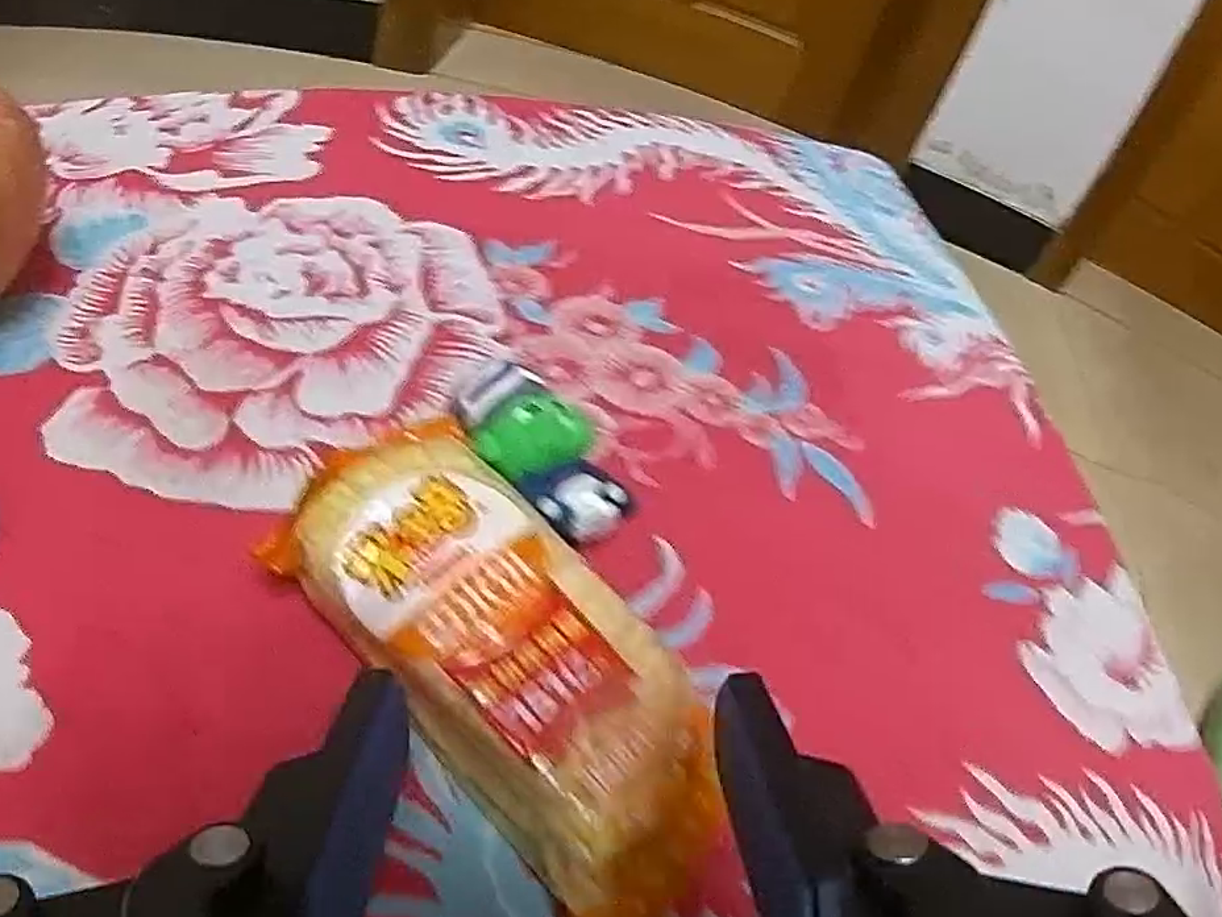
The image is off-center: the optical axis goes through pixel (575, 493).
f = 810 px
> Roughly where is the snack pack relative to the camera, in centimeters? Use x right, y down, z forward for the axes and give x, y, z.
-0.4, 3.4, 12.8
